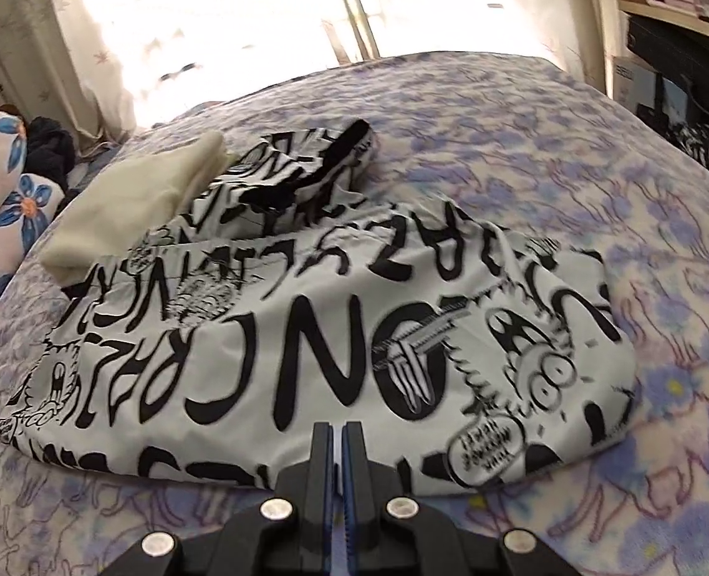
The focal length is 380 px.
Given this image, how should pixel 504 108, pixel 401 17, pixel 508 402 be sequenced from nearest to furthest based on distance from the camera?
pixel 508 402 < pixel 504 108 < pixel 401 17

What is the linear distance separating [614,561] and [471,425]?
0.131m

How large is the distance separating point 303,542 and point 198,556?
0.022 meters

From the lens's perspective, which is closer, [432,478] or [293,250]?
[432,478]

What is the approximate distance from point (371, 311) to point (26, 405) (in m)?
0.417

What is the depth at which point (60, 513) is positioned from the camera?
0.218m

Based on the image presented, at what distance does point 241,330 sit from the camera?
0.270 metres

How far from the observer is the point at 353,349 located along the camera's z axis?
27.2 centimetres

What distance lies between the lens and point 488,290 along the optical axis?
0.307m

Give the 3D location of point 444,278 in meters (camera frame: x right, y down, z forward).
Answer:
(0.076, -0.009, 0.318)

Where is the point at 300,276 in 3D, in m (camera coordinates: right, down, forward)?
(-0.045, -0.010, 0.318)

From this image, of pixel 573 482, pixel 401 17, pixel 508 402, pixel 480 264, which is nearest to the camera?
pixel 573 482

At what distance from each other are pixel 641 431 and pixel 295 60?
1386mm

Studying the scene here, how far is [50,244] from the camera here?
0.454 meters

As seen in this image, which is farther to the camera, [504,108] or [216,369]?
[504,108]

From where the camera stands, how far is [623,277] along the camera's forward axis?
29.1 centimetres

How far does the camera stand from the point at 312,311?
28.4 cm

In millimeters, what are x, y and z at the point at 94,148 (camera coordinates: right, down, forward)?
(-992, -580, 1167)

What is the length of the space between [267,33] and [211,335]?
49.37 inches

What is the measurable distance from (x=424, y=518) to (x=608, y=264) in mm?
341

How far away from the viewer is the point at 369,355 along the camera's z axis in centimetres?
27.0

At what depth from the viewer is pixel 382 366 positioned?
0.865ft

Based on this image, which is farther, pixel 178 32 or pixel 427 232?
pixel 178 32
